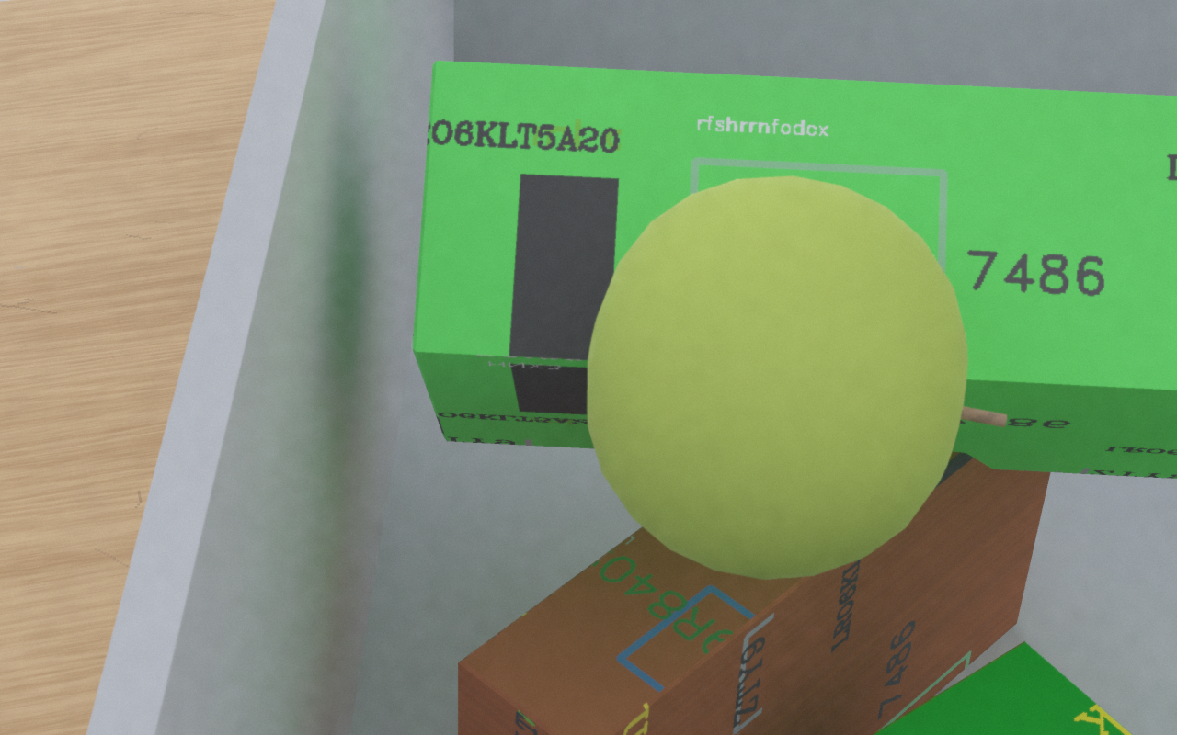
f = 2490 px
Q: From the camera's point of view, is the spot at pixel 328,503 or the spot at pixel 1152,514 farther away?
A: The farther one is the spot at pixel 1152,514.
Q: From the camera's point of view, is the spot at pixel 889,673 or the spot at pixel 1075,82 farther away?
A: The farther one is the spot at pixel 1075,82.
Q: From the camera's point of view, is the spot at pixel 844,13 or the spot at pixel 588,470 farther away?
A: The farther one is the spot at pixel 844,13.
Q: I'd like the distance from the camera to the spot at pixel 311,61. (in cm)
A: Depth: 48.8 centimetres.
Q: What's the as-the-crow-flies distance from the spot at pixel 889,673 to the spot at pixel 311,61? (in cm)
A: Estimated: 23.2 centimetres.
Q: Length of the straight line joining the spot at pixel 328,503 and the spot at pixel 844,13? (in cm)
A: About 33.8 centimetres, straight-line.
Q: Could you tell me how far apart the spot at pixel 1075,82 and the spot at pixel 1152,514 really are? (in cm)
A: 19.3 centimetres
